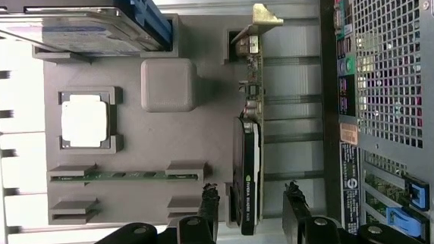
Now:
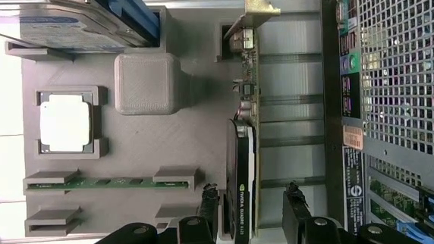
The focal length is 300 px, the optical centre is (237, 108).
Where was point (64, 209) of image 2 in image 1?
[83, 200]
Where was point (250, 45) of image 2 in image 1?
[256, 50]
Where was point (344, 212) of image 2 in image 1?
[341, 203]
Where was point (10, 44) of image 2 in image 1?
[36, 48]
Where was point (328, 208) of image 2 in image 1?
[326, 200]
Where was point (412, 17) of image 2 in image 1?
[399, 26]
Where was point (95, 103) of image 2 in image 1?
[112, 102]
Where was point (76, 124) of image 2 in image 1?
[94, 122]
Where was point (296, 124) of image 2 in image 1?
[297, 122]
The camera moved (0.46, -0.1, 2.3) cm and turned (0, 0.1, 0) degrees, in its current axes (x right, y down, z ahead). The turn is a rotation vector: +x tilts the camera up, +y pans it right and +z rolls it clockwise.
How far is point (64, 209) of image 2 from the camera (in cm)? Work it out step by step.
Match in image 1: (83, 200)
Lens distortion: small
Corrected for the turn = (83, 200) rotated by (0, -0.1, 0) degrees = (82, 200)
Parallax in x = 82 - 64 = 18 px
Pixels from centre = 82 - 237 = -155 px
Depth = (focal length · move right - pixels from centre · move ahead) / parallax = (300 · 0.46 - (-155) · 2.3) / 18 = (138 - (-356.5)) / 18 = 494.5 / 18 = 27.5 cm
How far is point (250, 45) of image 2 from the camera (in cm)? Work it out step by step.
Match in image 1: (256, 50)
Lens distortion: small
Corrected for the turn = (256, 50) rotated by (0, -0.1, 0) degrees = (255, 50)
Parallax in x = 255 - 250 = 5 px, too small to triangulate
Depth by eye ≈ 19.9 cm
